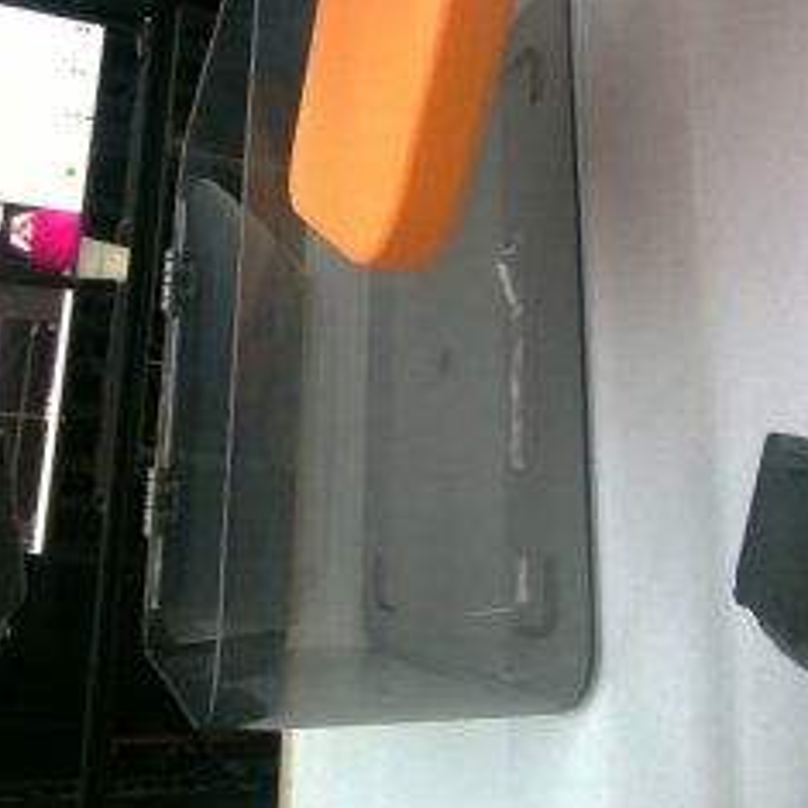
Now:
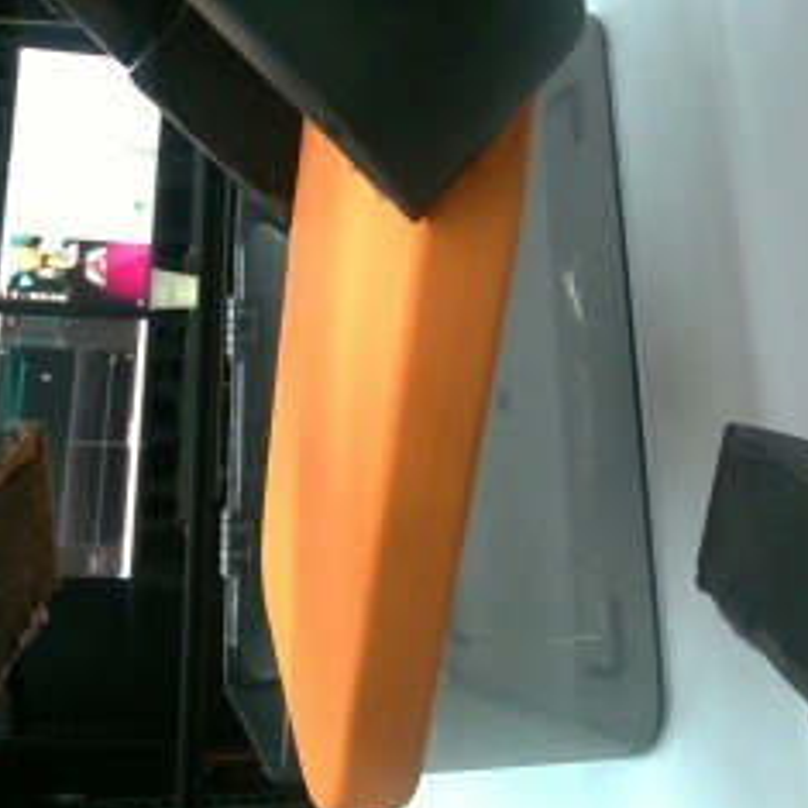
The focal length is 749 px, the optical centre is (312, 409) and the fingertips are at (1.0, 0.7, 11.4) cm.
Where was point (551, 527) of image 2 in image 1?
[490, 488]
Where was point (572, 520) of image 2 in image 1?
[511, 481]
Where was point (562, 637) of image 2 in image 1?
[494, 603]
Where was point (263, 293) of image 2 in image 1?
[204, 251]
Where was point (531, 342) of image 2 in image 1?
[474, 313]
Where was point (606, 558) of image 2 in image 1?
[539, 520]
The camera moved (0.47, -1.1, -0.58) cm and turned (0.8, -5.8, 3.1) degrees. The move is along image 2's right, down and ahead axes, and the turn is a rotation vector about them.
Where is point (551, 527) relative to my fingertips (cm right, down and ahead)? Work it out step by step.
In image 1: (490, 488)
Lens distortion: small
Corrected for the turn = (490, 488) rotated by (-0.8, 5.8, -3.1) degrees = (577, 489)
Disparity in y = 489 - 527 = -38 px
Pixels from centre = 489 - 409 = 80 px
Depth = (focal length * move down - pixels from centre * move ahead) / disparity = (749 * (-1.1) - 80 * (-0.58)) / (-38) = (-823.9 - (-46.4)) / (-38) = -777.5 / (-38) = 20.5 cm
Right of the camera = (x - centre x) * depth / focal length = (551 - 312) * 20.5 / 749 = 6.5 cm
Down from the camera = (y - centre y) * depth / focal length = (527 - 409) * 20.5 / 749 = 3.2 cm
From the fingertips = (right, down, depth) - fingertips = (6.5, 3.2, 20.5) - (1.0, 0.7, 11.4) = (5.5, 2.5, 9.1) cm
Would closing now pinch that exact spot? no
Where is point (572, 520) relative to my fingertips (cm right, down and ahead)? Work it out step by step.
In image 1: (511, 481)
Lens distortion: small
Corrected for the turn = (511, 481) rotated by (-0.8, 5.8, -3.1) degrees = (599, 481)
Disparity in y = 481 - 520 = -39 px
Pixels from centre = 481 - 409 = 72 px
Depth = (focal length * move down - pixels from centre * move ahead) / disparity = (749 * (-1.1) - 72 * (-0.58)) / (-39) = (-823.9 - (-41.76)) / (-39) = -782.14 / (-39) = 20.1 cm
Right of the camera = (x - centre x) * depth / focal length = (572 - 312) * 20.1 / 749 = 7.0 cm
Down from the camera = (y - centre y) * depth / focal length = (520 - 409) * 20.1 / 749 = 3.0 cm
From the fingertips = (right, down, depth) - fingertips = (7.0, 3.0, 20.1) - (1.0, 0.7, 11.4) = (6.0, 2.3, 8.7) cm
Would closing now pinch that exact spot? no
